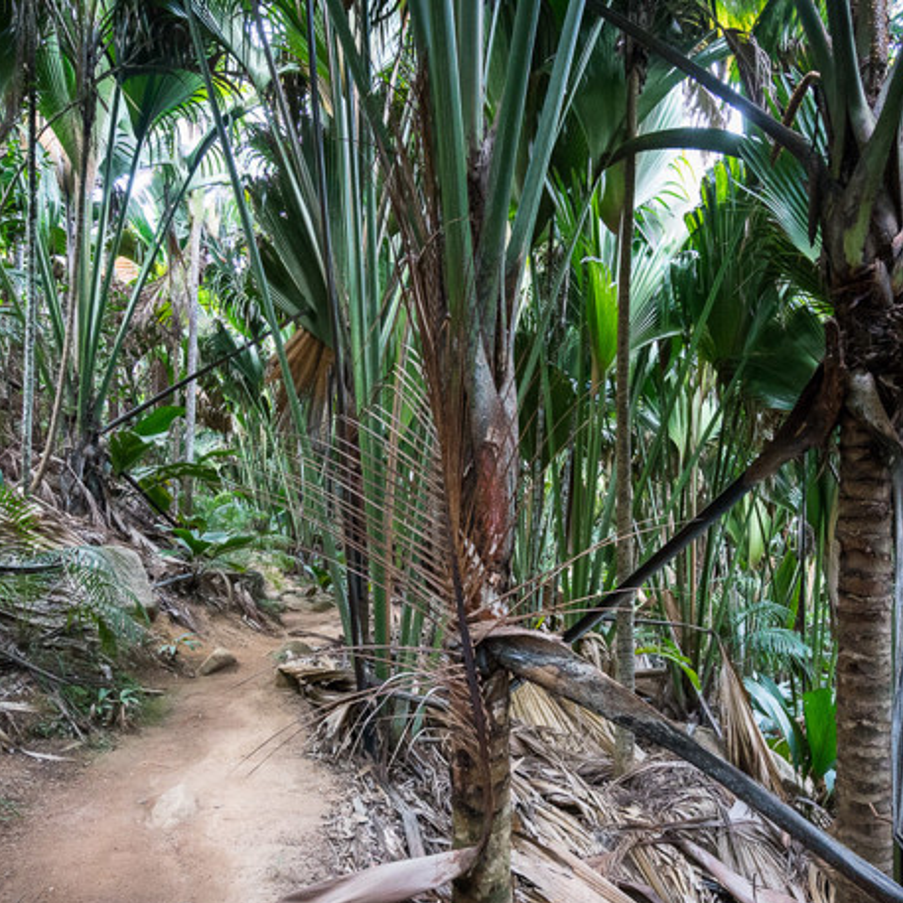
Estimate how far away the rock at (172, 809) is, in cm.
212.9
